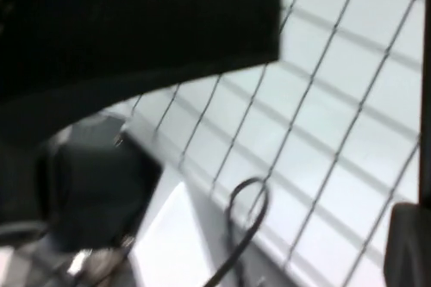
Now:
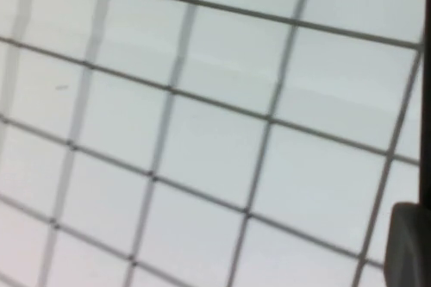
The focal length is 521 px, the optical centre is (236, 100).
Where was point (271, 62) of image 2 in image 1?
out of view
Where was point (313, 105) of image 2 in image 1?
out of view
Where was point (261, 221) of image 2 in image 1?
out of view
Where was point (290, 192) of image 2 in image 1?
out of view
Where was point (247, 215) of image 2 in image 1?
out of view
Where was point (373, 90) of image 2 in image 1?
out of view
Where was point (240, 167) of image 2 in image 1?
out of view
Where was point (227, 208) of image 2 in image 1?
out of view
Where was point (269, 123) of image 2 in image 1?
out of view
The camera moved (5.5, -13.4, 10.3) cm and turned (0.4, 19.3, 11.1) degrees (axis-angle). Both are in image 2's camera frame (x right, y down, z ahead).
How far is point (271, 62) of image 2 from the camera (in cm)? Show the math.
Same point in image 1: out of view, so can't triangulate
Depth ≈ 20.8 cm
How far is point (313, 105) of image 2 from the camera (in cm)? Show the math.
Same point in image 1: out of view, so can't triangulate
Depth ≈ 20.1 cm
